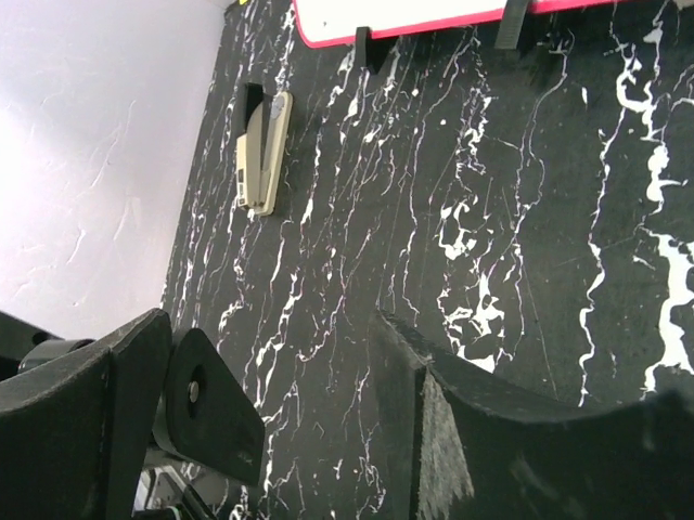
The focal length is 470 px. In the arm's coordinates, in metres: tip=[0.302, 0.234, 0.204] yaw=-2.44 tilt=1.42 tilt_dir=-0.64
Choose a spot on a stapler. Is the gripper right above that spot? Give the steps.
Stapler: at (265, 108)
Going straight down, the gripper lands at: (568, 378)
Gap right in the picture ≈ -0.240 m
Gap up in the picture ≈ 0.344 m
Picture right, in the arm's axes = (cos(yaw), sin(yaw)) = (cos(-2.44), sin(-2.44)) = (-0.764, -0.645)
Picture up, in the arm's axes = (-sin(yaw), cos(yaw)) = (0.645, -0.764)
Move = gap right * picture right + gap up * picture up = -0.240 * (-0.764, -0.645) + 0.344 * (0.645, -0.764) = (0.405, -0.108) m
Target = tip + move = (0.302, 0.234) + (0.405, -0.108) = (0.707, 0.126) m
Distance to move = sqrt(0.405^2 + (-0.108)^2) = 0.419 m
Lined up (within 0.02 m)? 0.419 >= 0.02, so no
